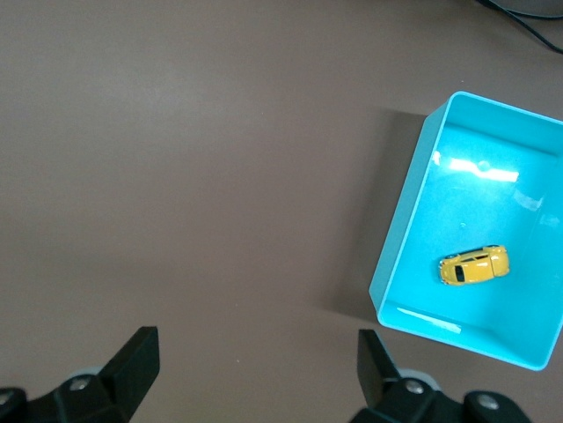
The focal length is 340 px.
Q: Does dragging the turquoise bin seen at [484, 185] leftward take it away from the middle of the image?
A: no
Q: Suppose the picture is rotated 270 degrees clockwise. Is the turquoise bin seen at [484, 185] then in the top or bottom half?
A: top
Q: Which side edge of the image is the yellow beetle car seen at [479, 264] close to, right or left?
A: right
